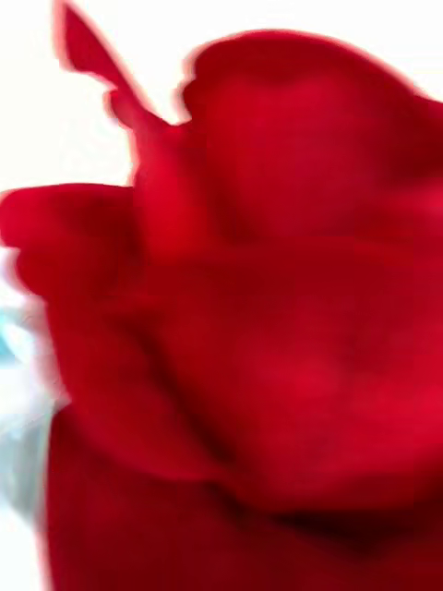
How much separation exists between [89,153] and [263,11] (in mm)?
55

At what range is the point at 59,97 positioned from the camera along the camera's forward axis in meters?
0.093

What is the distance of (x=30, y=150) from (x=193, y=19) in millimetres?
53

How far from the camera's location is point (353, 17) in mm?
85

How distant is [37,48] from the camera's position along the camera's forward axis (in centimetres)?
9.2

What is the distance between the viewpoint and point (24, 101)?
0.093 m

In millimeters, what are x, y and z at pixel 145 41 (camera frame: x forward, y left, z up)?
(90, 18, 64)

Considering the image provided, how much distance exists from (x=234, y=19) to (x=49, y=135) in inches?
2.15

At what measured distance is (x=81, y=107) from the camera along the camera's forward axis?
9.3 centimetres

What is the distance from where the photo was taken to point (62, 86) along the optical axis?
9.3 centimetres

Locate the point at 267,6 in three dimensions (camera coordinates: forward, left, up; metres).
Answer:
(0.086, -0.012, 0.069)

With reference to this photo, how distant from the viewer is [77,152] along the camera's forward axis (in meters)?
0.094

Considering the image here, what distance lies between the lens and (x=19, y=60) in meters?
0.092

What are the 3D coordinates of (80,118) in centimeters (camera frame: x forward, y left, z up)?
(9.3, 3.5, 4.6)

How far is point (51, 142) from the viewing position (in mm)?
94

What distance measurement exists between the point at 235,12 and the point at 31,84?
54 millimetres
